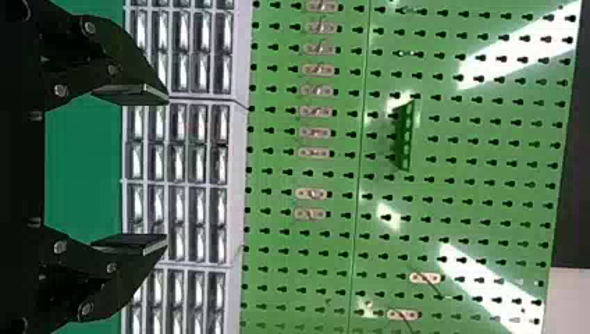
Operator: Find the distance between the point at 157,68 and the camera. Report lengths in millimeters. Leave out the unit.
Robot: 579
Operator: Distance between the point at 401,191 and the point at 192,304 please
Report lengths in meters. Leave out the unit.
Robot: 0.535
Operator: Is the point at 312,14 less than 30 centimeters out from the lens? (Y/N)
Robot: N
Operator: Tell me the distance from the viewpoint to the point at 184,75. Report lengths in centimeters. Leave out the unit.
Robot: 57.6
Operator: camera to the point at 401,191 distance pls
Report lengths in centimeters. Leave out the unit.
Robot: 74.0
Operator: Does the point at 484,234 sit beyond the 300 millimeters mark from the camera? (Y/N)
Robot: Y
